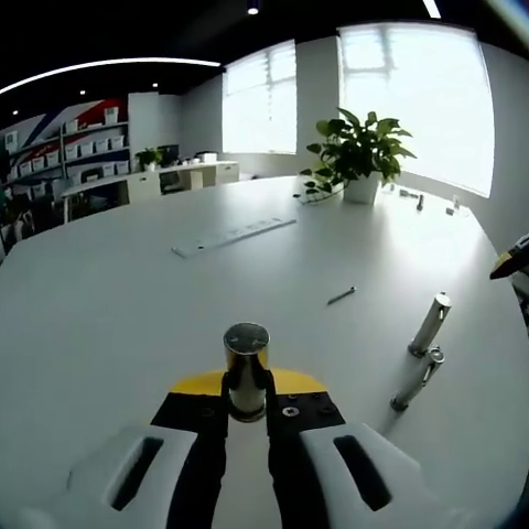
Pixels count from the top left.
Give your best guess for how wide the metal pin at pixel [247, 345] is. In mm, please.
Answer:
17mm
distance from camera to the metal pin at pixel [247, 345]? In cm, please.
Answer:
9.7cm
